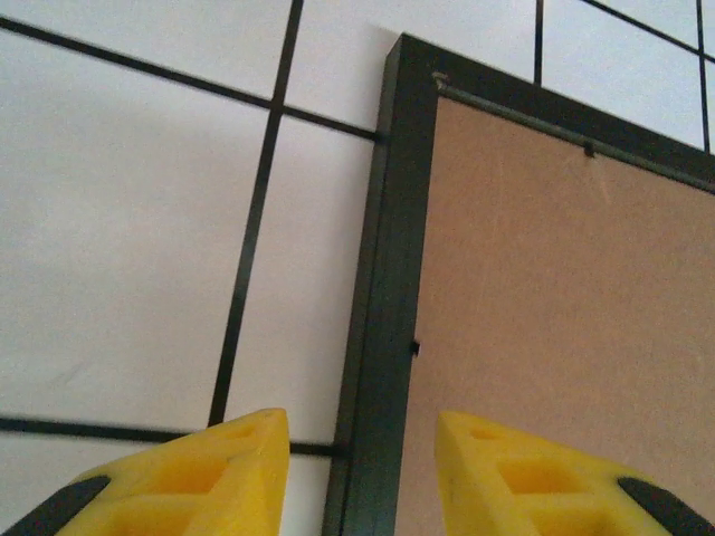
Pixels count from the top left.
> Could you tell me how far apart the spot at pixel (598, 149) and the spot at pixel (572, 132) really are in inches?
around 0.7 inches
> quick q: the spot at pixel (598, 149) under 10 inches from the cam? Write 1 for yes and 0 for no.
1
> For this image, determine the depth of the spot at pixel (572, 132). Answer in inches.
around 6.6 inches
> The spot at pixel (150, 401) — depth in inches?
around 4.4 inches
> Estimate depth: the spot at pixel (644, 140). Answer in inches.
around 7.1 inches
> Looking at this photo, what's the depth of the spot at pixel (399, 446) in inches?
around 4.9 inches
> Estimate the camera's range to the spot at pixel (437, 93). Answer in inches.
around 5.9 inches
